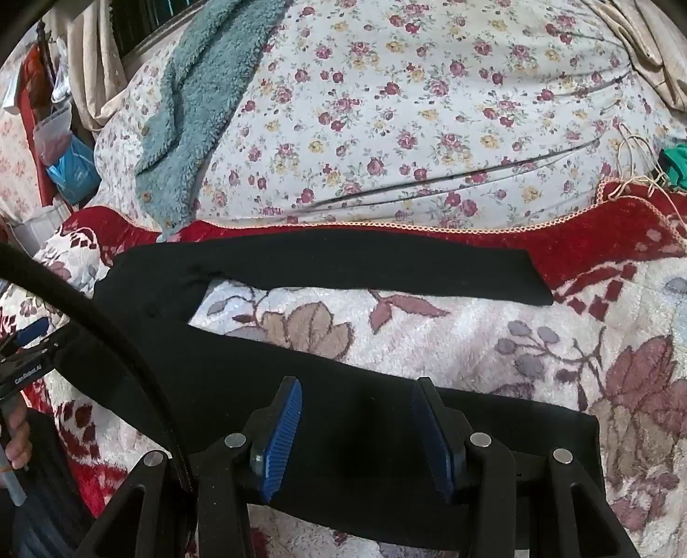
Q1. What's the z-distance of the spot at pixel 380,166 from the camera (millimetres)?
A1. About 403 mm from the camera.

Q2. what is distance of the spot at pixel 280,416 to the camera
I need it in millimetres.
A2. It's 84 mm away.

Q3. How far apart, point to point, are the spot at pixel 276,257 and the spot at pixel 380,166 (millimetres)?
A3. ~206 mm

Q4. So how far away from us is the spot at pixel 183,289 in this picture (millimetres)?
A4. Its depth is about 308 mm.

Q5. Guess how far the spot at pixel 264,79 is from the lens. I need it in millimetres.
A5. 427 mm.

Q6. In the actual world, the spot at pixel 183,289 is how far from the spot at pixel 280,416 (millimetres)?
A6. Roughly 284 mm in a straight line.

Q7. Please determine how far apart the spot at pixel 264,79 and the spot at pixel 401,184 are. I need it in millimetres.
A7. They're about 332 mm apart.

